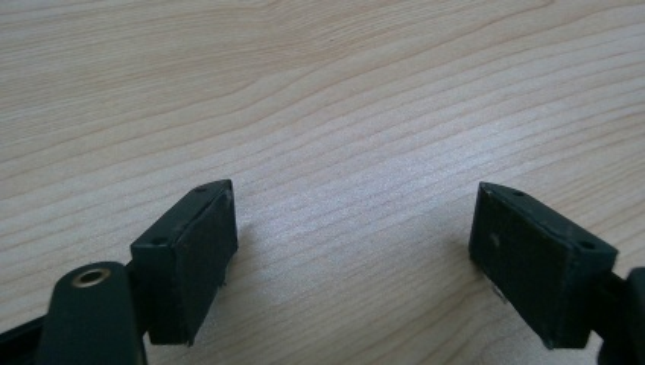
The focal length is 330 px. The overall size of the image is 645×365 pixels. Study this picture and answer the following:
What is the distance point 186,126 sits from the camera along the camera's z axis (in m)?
0.131

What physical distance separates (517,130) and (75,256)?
0.168 metres

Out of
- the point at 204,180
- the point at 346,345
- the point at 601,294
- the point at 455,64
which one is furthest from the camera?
the point at 455,64

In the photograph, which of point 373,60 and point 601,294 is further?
point 373,60

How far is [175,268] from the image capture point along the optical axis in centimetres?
6.2

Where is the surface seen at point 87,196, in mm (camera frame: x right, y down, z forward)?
(-84, 5, 117)

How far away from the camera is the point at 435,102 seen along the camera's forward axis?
0.138 metres

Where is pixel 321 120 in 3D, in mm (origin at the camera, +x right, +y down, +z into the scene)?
(0, -25, 133)

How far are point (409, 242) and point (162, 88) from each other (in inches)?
4.64

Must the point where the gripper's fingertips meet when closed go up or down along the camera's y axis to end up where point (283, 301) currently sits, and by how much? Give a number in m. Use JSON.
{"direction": "down", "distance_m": 0.030}

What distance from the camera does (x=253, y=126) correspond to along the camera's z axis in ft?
0.431

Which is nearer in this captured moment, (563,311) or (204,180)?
(563,311)

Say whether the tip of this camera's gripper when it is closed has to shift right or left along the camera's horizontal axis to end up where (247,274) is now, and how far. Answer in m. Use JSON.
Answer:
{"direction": "left", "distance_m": 0.034}

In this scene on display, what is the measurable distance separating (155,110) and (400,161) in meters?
0.101

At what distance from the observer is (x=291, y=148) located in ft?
0.417

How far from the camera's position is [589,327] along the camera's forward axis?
0.065m

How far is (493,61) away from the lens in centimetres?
14.9

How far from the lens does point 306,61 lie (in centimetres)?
14.7

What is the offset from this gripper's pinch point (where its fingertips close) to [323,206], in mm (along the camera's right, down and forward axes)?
(-9, 1, 4)

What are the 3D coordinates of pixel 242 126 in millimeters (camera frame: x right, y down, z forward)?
(-32, -22, 131)

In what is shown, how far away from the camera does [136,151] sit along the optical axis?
0.126m

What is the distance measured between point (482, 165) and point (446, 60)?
54 mm

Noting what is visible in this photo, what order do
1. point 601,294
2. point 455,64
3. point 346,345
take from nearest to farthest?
point 601,294, point 346,345, point 455,64

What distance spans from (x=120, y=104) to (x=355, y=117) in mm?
97

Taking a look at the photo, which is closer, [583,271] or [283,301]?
[583,271]

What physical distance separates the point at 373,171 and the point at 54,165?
0.120 metres

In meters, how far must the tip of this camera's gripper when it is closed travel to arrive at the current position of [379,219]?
0.012
